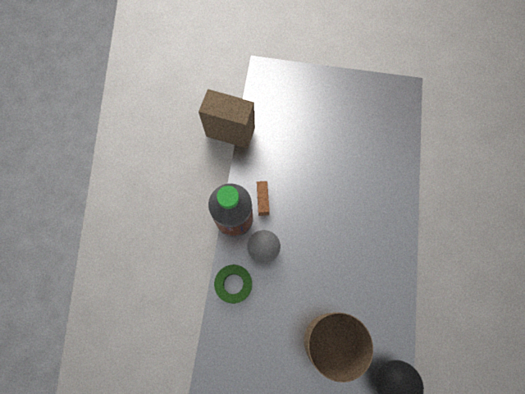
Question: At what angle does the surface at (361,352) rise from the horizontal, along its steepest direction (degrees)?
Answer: 87

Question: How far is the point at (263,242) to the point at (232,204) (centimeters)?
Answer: 10

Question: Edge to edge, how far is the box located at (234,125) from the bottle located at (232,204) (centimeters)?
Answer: 10

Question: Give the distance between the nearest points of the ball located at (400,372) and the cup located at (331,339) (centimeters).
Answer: 3

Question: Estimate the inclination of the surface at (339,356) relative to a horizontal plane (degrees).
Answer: 0

